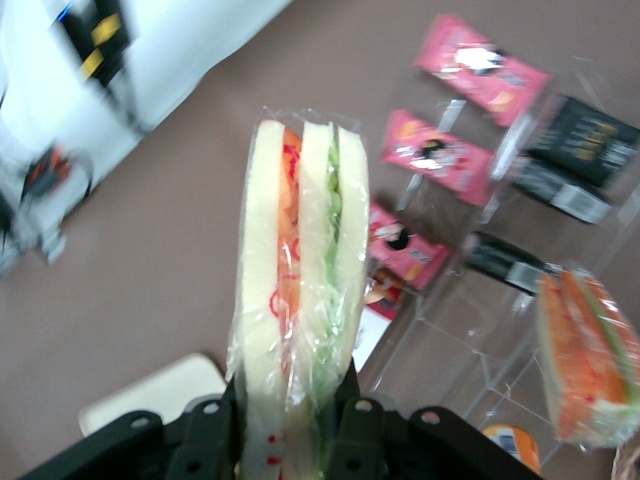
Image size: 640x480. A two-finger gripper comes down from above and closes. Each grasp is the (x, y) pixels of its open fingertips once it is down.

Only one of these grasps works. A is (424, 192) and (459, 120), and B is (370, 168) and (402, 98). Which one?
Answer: A

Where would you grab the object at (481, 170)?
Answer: [[424, 184], [455, 127]]

